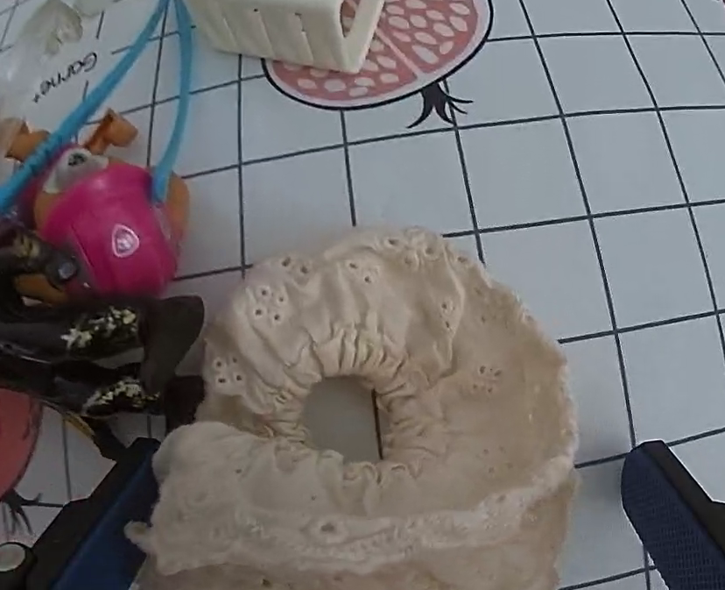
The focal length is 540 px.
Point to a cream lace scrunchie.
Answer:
[386,457]

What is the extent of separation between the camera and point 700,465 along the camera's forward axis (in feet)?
0.350

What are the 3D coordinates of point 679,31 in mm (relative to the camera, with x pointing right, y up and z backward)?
(100, 84, -135)

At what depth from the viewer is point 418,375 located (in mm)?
112

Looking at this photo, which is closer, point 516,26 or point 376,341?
point 376,341

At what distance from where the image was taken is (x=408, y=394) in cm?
11.2

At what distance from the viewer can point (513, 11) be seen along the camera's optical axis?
0.143m

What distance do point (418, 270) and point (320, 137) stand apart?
53 mm

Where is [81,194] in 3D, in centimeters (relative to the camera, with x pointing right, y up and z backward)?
(-6.0, 2.1, -10.2)

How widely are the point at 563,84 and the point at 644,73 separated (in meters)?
0.027

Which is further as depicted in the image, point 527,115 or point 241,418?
point 527,115

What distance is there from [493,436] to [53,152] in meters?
0.123

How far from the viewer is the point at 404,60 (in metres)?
0.143

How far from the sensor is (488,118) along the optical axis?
13.5 centimetres

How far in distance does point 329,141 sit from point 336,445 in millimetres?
78

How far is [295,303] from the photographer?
107mm

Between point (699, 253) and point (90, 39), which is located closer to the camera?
point (699, 253)

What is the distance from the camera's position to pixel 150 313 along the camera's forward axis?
0.368 ft
